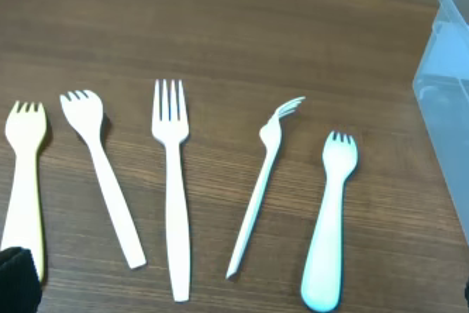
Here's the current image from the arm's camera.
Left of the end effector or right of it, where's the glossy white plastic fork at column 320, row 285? right
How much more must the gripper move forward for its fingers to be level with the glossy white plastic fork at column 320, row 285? approximately 11.8 cm
